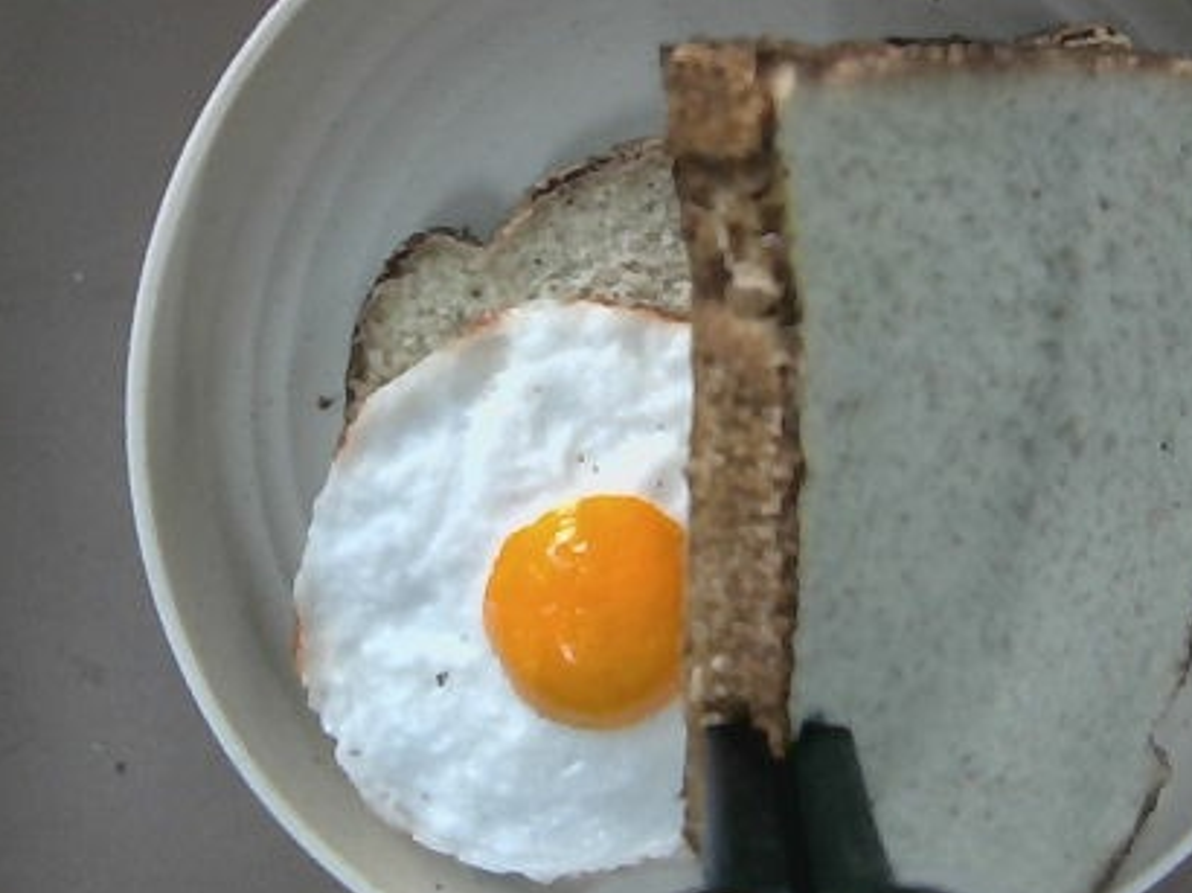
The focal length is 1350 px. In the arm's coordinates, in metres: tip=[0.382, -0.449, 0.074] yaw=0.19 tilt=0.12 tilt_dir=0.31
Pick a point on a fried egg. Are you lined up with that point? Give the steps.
Fried egg: at (489, 568)
Spot straight below the gripper: (688, 607)
Error right in the picture ~ -0.033 m
Error up in the picture ~ 0.018 m
Picture right, in the arm's axes = (cos(yaw), sin(yaw)) = (cos(0.19), sin(0.19)) = (0.982, 0.189)
Picture up, in the arm's axes = (-sin(yaw), cos(yaw)) = (-0.189, 0.982)
Move = error right * picture right + error up * picture up = -0.033 * (0.982, 0.189) + 0.018 * (-0.189, 0.982) = (-0.036, 0.011) m
Target = tip + move = (0.382, -0.449) + (-0.036, 0.011) = (0.346, -0.438) m
Distance to move = sqrt((-0.036)**2 + 0.011**2) = 0.038 m
Lined up (within 0.02 m)? 0.038 >= 0.02, so no
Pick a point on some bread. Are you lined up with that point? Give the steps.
Bread: at (969, 248)
Spot straight below the gripper: (688, 607)
Error right in the picture ~ 0.022 m
Error up in the picture ~ 0.066 m
Picture right, in the arm's axes = (cos(yaw), sin(yaw)) = (cos(0.19), sin(0.19)) = (0.982, 0.189)
Picture up, in the arm's axes = (-sin(yaw), cos(yaw)) = (-0.189, 0.982)
Move = error right * picture right + error up * picture up = 0.022 * (0.982, 0.189) + 0.066 * (-0.189, 0.982) = (0.009, 0.069) m
Target = tip + move = (0.382, -0.449) + (0.009, 0.069) = (0.391, -0.380) m
Distance to move = sqrt(0.009**2 + 0.069**2) = 0.070 m
Lined up (within 0.02 m)? 0.070 >= 0.02, so no
